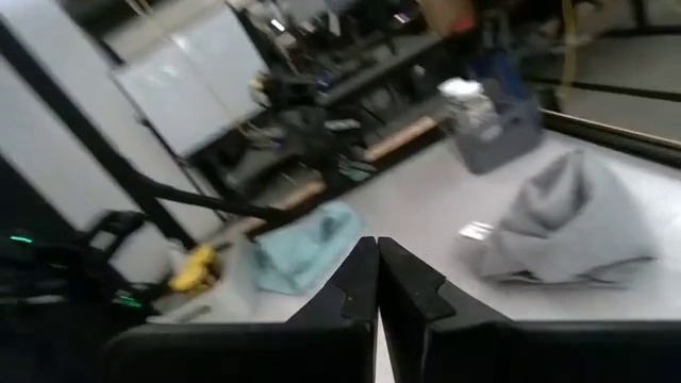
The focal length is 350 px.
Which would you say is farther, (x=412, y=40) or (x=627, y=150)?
(x=412, y=40)

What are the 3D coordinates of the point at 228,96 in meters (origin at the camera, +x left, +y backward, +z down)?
(1.109, -3.201, -0.898)

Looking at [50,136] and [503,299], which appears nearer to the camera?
[503,299]

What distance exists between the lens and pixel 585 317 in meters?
0.295

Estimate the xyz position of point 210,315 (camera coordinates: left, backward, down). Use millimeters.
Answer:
(209, -523, 188)

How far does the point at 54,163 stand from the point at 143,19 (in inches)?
54.57

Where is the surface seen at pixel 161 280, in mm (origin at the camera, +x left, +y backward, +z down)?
(454, -833, 215)

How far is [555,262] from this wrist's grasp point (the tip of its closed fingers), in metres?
0.252

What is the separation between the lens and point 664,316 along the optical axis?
0.876ft

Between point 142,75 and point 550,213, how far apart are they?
11.338 feet

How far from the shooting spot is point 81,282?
73.7cm

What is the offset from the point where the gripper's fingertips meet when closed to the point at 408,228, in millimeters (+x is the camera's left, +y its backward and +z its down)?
(-85, -430, 37)

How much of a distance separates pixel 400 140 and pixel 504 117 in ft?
1.132

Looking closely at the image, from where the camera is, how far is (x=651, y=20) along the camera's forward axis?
2828mm

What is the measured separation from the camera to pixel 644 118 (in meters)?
1.899

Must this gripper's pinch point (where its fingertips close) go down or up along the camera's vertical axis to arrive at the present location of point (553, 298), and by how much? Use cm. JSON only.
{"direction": "down", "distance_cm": 8.2}

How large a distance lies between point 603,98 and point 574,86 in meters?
0.399

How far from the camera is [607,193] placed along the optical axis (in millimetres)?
295

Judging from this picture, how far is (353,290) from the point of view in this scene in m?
0.069

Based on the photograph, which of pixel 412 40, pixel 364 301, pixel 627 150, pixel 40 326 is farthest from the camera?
pixel 412 40

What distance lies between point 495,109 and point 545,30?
3.387 metres

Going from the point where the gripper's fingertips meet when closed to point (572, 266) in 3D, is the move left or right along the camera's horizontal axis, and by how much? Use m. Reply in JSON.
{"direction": "right", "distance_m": 0.183}

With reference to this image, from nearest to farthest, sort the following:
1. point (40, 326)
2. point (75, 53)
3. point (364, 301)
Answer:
1. point (364, 301)
2. point (40, 326)
3. point (75, 53)

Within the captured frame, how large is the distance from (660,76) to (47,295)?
10.220 ft

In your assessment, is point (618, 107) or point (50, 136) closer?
point (618, 107)

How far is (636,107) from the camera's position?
6.574 feet

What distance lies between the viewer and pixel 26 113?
2480 mm
